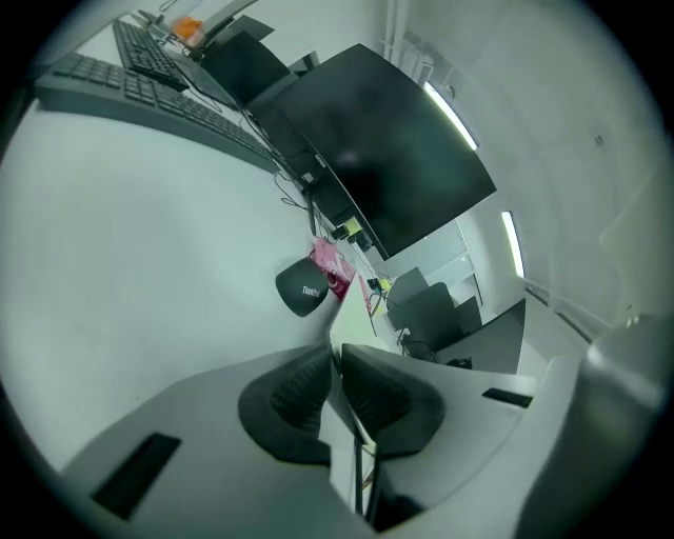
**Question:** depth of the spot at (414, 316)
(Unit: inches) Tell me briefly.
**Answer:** Relative to the camera, the spot at (414, 316) sits at a depth of 21.9 in.

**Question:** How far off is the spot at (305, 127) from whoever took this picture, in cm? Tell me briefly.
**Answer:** The spot at (305, 127) has a depth from the camera of 35.8 cm.

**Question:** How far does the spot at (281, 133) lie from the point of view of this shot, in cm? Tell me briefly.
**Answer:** The distance from the camera to the spot at (281, 133) is 41.0 cm.

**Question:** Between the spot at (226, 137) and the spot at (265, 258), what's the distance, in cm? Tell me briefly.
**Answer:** The 3D distance between the spot at (226, 137) and the spot at (265, 258) comes to 22.8 cm.

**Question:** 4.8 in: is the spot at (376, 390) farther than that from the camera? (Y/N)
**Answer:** N

